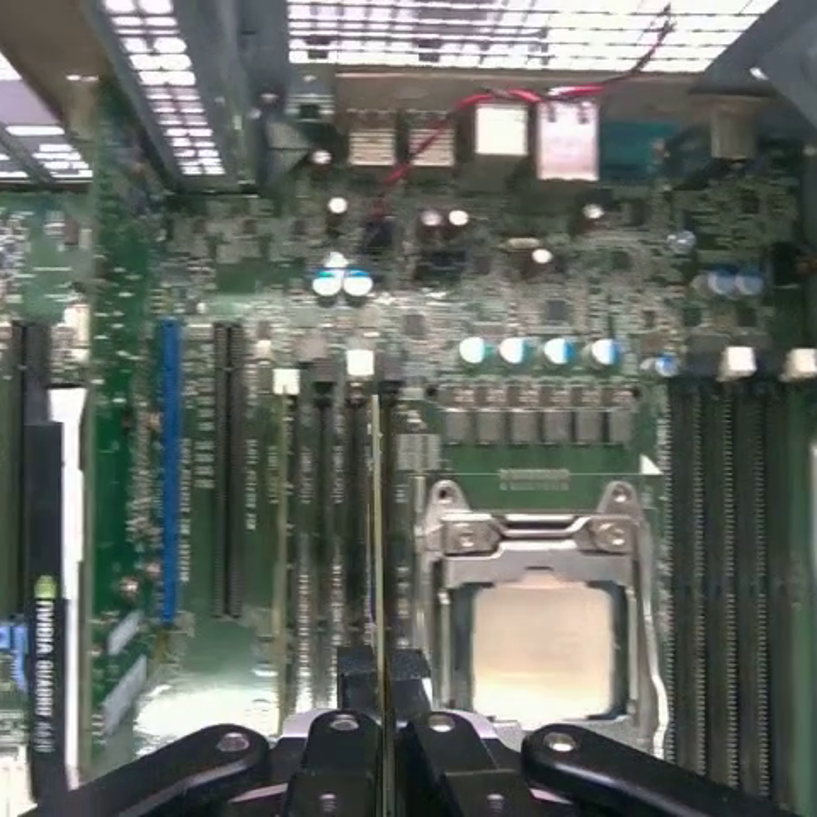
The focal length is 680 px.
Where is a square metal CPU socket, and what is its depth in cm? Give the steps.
Pixel: (535, 634)
Edge pixels: (424, 615), (652, 617)
Apparent size = √((652 − 424)² + (617 − 615)²) = 228 px
Real size ≈ 7.2 cm
Depth = focal length × real size ÷ apparent size = 680 × 7.2 ÷ 228 = 21.5 cm
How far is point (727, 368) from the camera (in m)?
0.202
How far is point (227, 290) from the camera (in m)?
0.213
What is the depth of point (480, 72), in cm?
18.1
